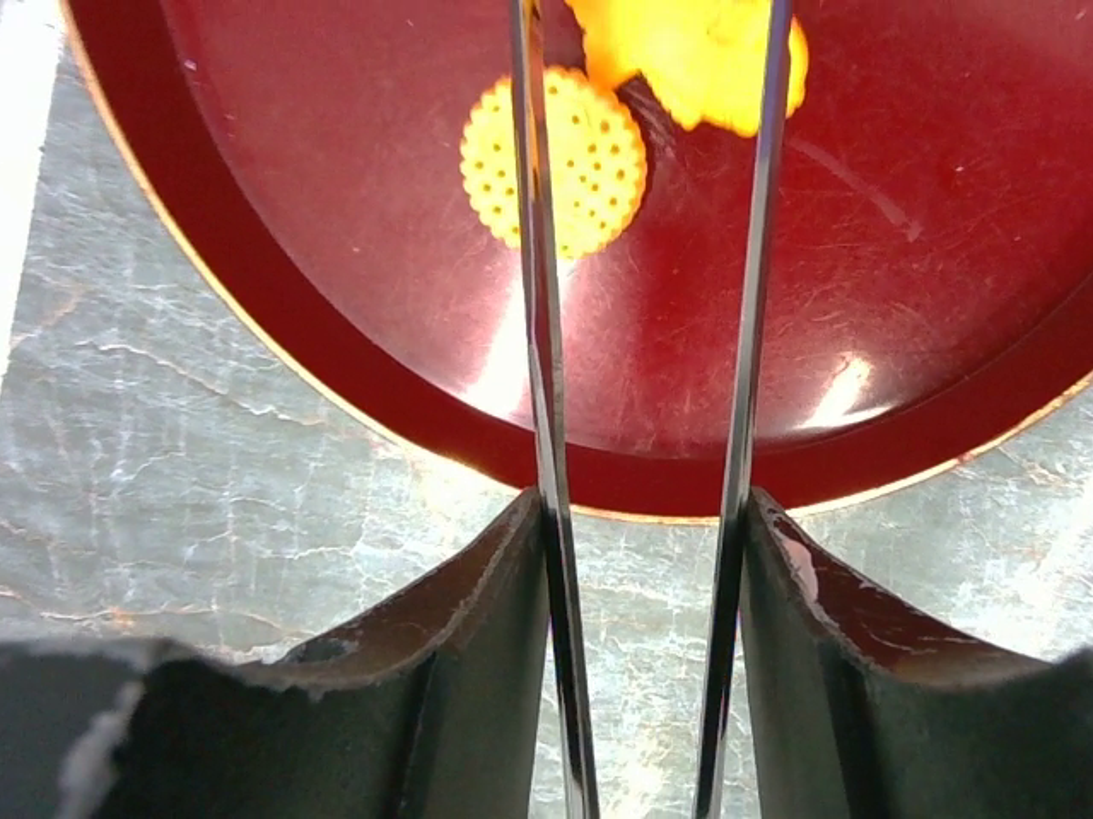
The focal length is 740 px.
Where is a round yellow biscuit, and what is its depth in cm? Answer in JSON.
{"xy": [576, 162], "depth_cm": 18.6}
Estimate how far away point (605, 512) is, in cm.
20.7
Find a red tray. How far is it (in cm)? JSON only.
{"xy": [1011, 393], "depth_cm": 20.2}
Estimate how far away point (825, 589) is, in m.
0.09
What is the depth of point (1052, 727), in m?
0.03
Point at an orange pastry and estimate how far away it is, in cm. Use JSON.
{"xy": [694, 52], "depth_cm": 17.6}
